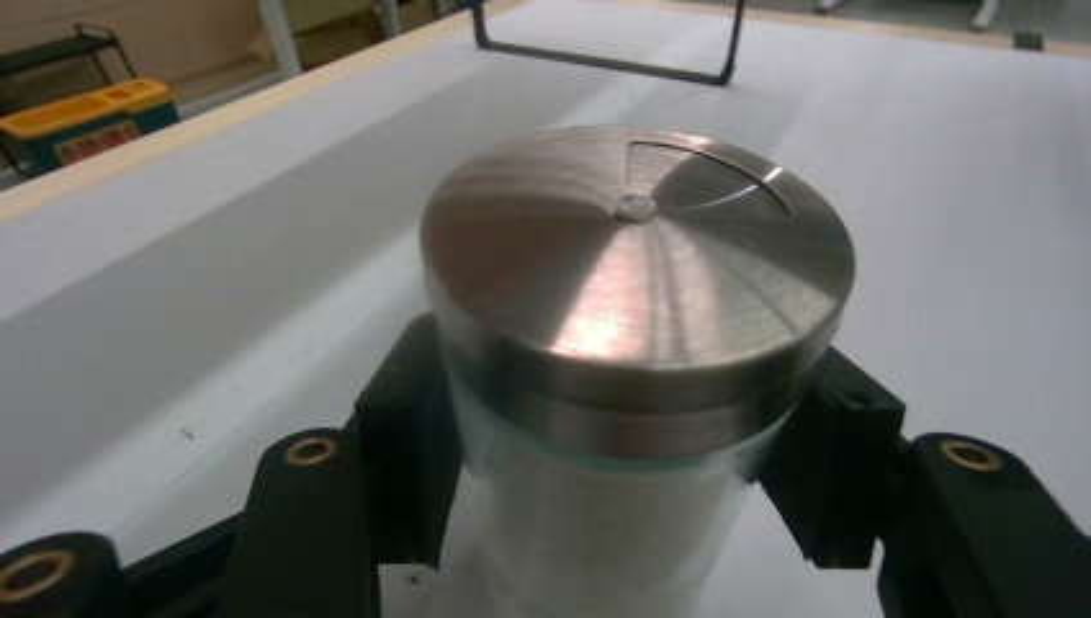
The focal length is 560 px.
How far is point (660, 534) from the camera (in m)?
0.073
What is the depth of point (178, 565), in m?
0.061
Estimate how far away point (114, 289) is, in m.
0.251
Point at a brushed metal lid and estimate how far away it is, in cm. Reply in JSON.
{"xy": [639, 258], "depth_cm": 6.5}
